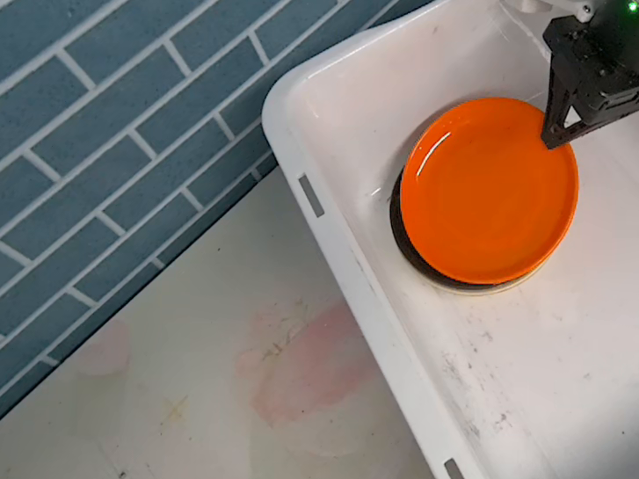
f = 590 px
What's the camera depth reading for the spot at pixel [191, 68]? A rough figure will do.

524 millimetres

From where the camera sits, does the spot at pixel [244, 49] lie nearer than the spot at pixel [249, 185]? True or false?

true

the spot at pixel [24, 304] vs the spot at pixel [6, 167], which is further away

the spot at pixel [24, 304]

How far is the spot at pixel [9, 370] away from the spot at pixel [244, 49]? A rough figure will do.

333 millimetres

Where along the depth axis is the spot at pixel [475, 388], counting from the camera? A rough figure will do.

455 millimetres

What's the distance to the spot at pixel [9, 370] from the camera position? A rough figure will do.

590 millimetres

